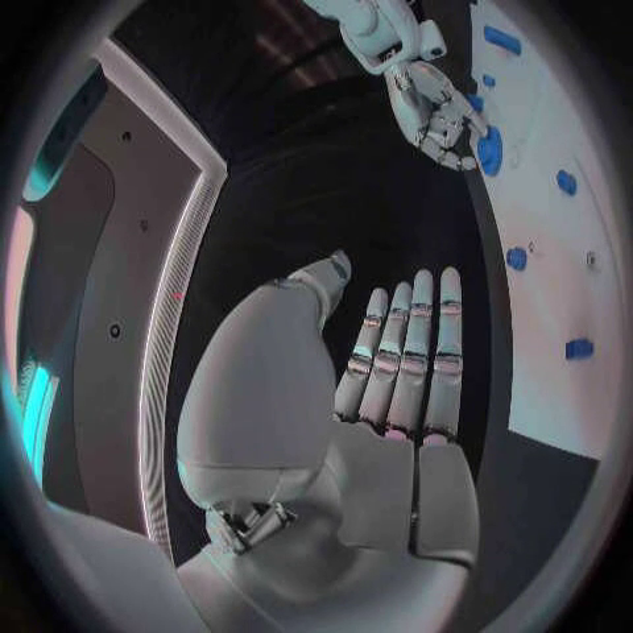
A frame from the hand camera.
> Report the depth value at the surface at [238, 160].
The surface at [238, 160] sits about 54.7 inches away.
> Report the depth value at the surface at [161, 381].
The surface at [161, 381] sits about 37.2 inches away.
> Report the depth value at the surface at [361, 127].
The surface at [361, 127] sits about 34.1 inches away.
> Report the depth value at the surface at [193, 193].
The surface at [193, 193] sits about 46.0 inches away.
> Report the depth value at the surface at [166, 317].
The surface at [166, 317] sits about 40.1 inches away.
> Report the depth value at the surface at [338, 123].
The surface at [338, 123] sits about 37.7 inches away.
